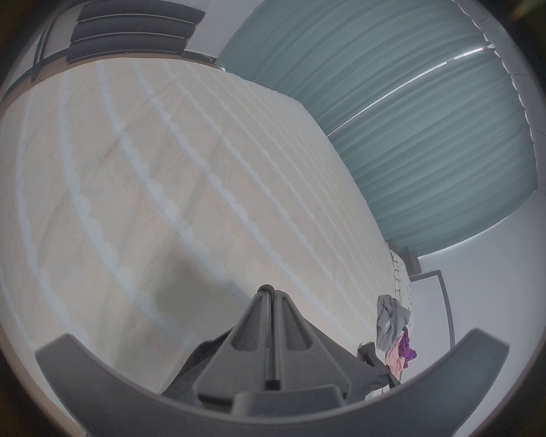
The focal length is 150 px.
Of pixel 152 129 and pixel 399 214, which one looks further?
pixel 399 214

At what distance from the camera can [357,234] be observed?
1.814ft

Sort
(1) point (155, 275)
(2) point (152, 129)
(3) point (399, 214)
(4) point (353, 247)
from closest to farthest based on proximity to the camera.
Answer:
(1) point (155, 275) < (2) point (152, 129) < (4) point (353, 247) < (3) point (399, 214)

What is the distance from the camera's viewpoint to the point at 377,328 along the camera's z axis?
41.0 centimetres

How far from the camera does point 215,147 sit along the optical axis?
22.0 cm

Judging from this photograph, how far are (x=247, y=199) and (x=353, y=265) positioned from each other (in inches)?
15.39

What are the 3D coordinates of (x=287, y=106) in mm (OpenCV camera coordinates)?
(79, -574, 641)

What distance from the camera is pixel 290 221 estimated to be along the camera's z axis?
28.1 cm

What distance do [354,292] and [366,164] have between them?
3.776 ft

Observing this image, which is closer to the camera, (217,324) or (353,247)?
(217,324)

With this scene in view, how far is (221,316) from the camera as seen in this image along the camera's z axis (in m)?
0.139

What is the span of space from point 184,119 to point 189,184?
132mm

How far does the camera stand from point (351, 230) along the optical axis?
20.25 inches

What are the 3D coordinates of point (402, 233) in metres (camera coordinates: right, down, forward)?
(1.400, 0.159, 1.258)

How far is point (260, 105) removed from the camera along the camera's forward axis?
415 mm

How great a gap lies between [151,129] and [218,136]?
114 mm

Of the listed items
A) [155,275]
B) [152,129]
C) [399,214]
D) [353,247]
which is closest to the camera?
[155,275]

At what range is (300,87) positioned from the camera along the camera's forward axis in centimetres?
103.1

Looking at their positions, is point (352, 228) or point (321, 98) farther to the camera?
point (321, 98)

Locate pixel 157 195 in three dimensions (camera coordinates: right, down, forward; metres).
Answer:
(-0.127, -0.025, 0.136)

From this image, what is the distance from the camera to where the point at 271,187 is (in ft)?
0.913

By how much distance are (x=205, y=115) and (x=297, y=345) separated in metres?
0.336

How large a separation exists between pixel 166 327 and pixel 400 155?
155.1cm
